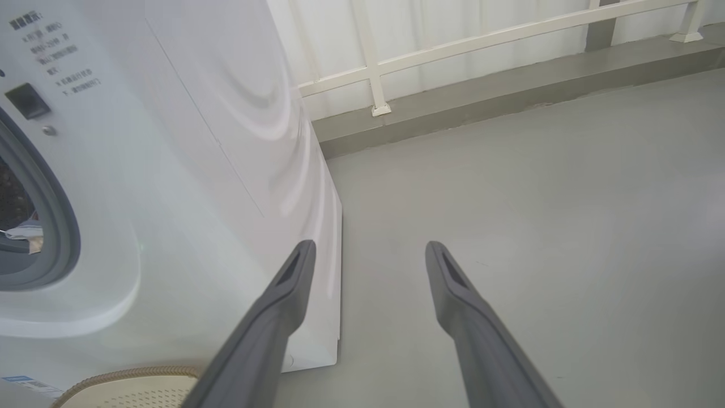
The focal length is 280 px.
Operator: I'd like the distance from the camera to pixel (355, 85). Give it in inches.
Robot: 44.0in
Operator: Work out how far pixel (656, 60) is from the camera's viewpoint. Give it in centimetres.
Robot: 87.4cm
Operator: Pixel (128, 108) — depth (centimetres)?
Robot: 18.1cm
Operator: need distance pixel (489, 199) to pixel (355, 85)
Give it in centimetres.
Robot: 74.7cm
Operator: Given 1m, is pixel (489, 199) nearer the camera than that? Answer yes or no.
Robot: yes
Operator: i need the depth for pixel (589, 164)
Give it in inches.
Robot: 26.8in
